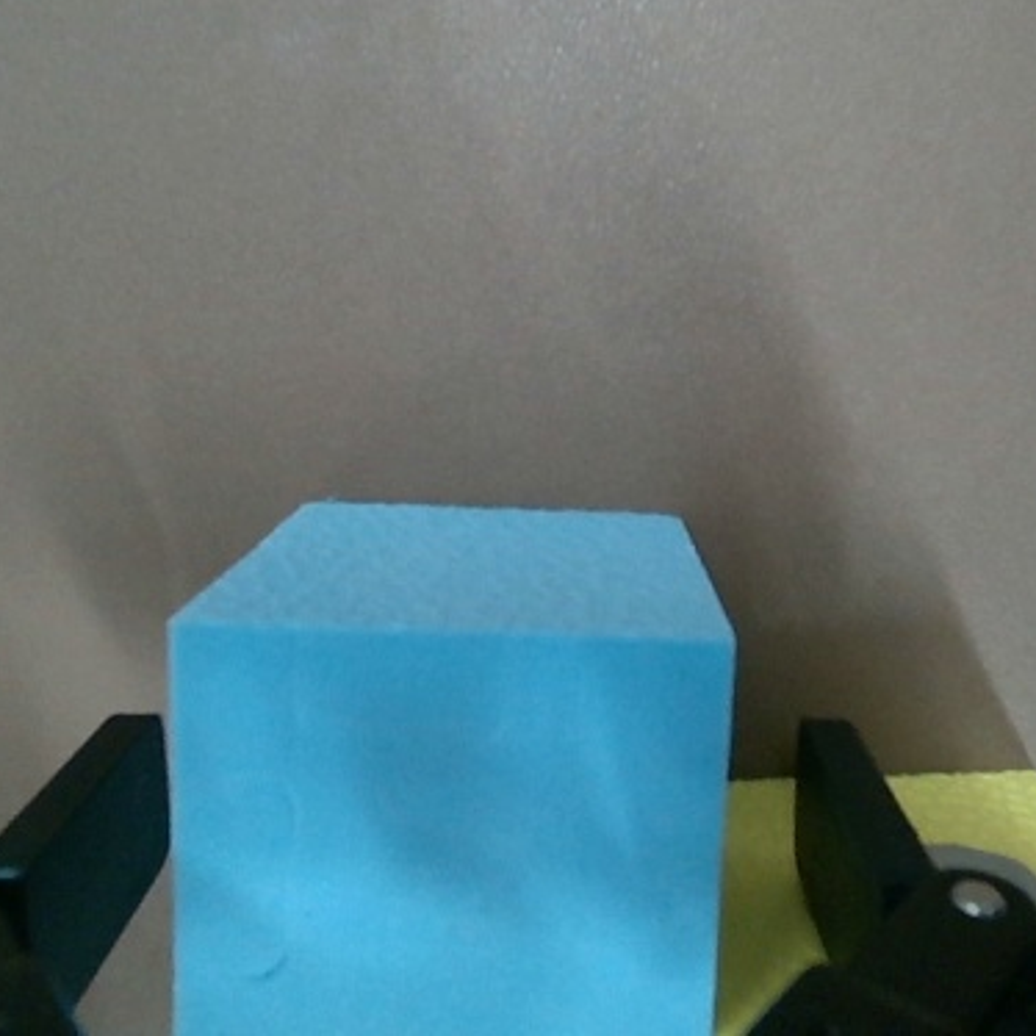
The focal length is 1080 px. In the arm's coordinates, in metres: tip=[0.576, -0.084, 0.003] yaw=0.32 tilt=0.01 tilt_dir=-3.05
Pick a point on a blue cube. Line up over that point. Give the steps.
Blue cube: at (450, 790)
Spot straight below the gripper: (481, 788)
Error right in the image ≈ 0.001 m
Error up in the image ≈ 0.024 m
Image right, in the arm's axes = (cos(yaw), sin(yaw)) = (cos(0.32), sin(0.32)) = (0.949, 0.315)
Image up, in the arm's axes = (-sin(yaw), cos(yaw)) = (-0.315, 0.949)
Move = error right × image right + error up × image up = 0.001 × (0.949, 0.315) + 0.024 × (-0.315, 0.949) = (-0.007, 0.023) m
Target = tip + move = (0.576, -0.084) + (-0.007, 0.023) = (0.569, -0.061) m
Length of the move = √((-0.007)² + 0.023²) = 0.024 m
Already lined up (within 0.02 m)? 0.024 ≥ 0.02, so no
